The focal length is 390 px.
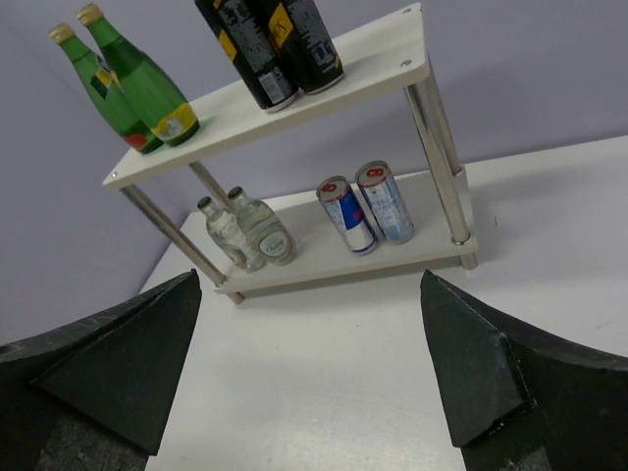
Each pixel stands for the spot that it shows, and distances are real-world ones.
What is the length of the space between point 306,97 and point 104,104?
0.943 feet

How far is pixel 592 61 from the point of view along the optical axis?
0.60m

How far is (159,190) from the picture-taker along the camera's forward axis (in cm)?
109.6

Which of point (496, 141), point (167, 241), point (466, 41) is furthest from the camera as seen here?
point (167, 241)

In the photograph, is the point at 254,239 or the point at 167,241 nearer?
the point at 254,239

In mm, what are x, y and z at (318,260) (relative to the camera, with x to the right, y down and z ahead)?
(-7, 47, 680)

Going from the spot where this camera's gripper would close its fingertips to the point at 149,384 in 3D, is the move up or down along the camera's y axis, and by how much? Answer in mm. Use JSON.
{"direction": "down", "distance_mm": 24}

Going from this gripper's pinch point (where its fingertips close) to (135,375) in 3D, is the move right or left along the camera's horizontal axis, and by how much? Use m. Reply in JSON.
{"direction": "left", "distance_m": 0.043}

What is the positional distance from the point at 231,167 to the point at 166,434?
60.5 cm

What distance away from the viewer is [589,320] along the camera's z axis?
48.2cm

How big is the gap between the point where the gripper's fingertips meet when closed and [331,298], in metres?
0.56

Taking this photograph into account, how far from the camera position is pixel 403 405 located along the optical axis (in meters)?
0.51

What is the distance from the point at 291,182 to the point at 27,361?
905mm

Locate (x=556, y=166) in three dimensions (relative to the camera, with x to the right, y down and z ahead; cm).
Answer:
(41.2, -11.8, 67.0)

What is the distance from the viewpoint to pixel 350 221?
58.8 cm

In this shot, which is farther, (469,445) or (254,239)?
(254,239)

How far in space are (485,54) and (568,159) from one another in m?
0.24

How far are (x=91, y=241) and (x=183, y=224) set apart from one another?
280 mm

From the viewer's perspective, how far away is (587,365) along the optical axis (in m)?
0.06

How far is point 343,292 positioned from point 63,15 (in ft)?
2.59

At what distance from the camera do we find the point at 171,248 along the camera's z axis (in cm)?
107.5

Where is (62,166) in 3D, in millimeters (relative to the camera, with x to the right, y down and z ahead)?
(-595, -154, 872)

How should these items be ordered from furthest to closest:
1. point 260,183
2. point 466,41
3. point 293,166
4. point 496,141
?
point 260,183
point 293,166
point 496,141
point 466,41

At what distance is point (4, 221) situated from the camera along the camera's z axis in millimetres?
766

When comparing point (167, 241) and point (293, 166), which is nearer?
point (293, 166)

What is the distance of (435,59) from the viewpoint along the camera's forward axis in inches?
25.73

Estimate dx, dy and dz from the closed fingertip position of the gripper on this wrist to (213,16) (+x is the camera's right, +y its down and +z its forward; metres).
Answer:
(-0.108, -0.245, 0.250)
